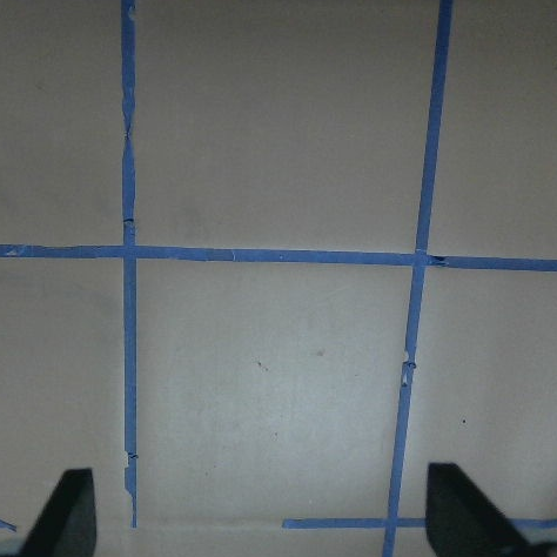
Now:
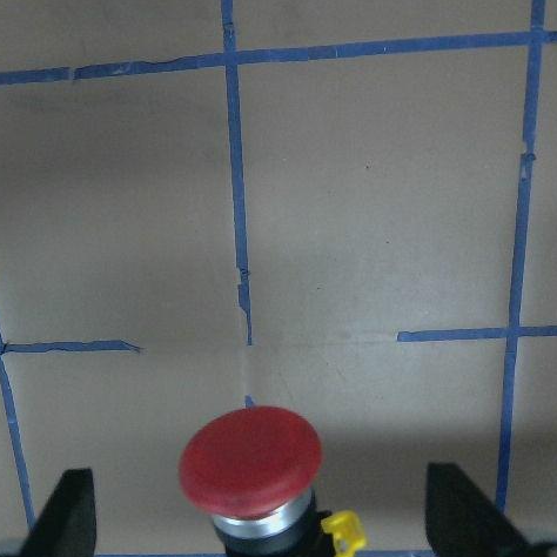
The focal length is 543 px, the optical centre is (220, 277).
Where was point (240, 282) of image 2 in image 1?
[127, 465]
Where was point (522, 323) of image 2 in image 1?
[400, 515]
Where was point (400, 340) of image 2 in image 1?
[285, 527]
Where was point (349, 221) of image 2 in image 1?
[240, 412]
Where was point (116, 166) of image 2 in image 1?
[3, 344]
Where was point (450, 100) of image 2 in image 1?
[340, 308]
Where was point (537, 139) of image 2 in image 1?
[418, 350]
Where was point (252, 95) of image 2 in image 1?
[149, 288]
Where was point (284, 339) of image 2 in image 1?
[170, 522]
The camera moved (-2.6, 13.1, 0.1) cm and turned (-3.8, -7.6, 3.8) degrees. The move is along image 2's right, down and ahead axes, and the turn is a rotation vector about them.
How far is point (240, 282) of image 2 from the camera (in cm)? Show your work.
In image 1: (127, 465)
Lens distortion: small
Corrected for the turn = (127, 465) rotated by (3.8, 7.6, -3.8) degrees = (212, 427)
Shift in y = 427 - 282 = 145 px
Pixels from centre = 427 - 277 = 150 px
Depth = (focal length * move down - pixels from centre * move ahead) / shift = (543 * 13.1 - 150 * 0.1) / 145 = (7113.3 - 15) / 145 = 7098.3 / 145 = 49.0 cm
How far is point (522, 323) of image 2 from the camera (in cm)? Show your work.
In image 1: (400, 515)
Lens distortion: small
Corrected for the turn = (400, 515) rotated by (3.8, 7.6, -3.8) degrees = (493, 470)
Shift in y = 470 - 323 = 147 px
Pixels from centre = 470 - 277 = 193 px
Depth = (focal length * move down - pixels from centre * move ahead) / shift = (543 * 13.1 - 193 * 0.1) / 147 = (7113.3 - 19.3) / 147 = 7094 / 147 = 48.3 cm
